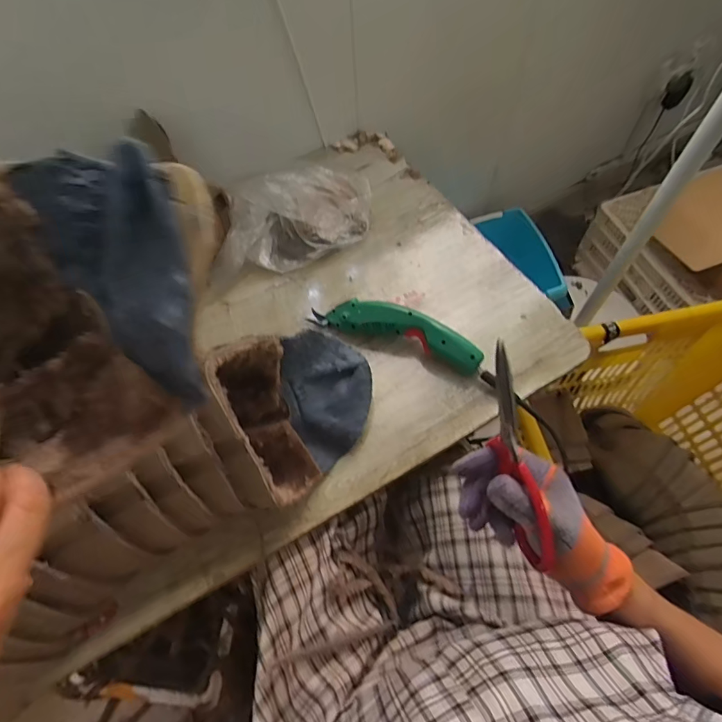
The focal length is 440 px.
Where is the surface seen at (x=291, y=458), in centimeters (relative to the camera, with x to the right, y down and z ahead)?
(-7.9, 11.2, 50.2)

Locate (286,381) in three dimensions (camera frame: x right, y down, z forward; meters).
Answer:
(-0.086, 0.024, 0.513)

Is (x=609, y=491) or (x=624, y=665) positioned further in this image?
(x=609, y=491)

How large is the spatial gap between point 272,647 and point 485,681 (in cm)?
26.1

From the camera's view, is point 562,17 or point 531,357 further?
point 562,17

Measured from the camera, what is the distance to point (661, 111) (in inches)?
52.99

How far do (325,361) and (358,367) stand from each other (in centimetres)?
4.2

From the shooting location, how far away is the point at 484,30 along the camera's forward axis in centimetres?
119.9

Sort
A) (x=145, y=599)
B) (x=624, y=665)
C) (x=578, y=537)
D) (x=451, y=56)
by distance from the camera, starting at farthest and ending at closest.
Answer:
(x=451, y=56) > (x=145, y=599) > (x=578, y=537) > (x=624, y=665)

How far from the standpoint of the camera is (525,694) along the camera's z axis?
10.37 inches

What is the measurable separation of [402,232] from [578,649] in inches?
23.79

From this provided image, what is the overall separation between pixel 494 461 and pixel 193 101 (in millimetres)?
739

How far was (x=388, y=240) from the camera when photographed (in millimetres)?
728

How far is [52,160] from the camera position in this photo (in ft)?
0.819

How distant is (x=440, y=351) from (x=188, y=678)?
68.6cm

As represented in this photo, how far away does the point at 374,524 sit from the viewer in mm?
568

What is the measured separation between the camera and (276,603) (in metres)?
0.467

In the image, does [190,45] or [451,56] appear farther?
[451,56]

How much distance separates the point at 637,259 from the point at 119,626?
1.243 m

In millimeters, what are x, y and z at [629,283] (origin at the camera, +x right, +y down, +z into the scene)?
(712, -206, 1164)

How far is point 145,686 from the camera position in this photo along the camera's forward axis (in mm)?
725

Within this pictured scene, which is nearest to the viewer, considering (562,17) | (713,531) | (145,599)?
(145,599)

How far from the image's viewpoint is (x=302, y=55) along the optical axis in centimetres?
71.9
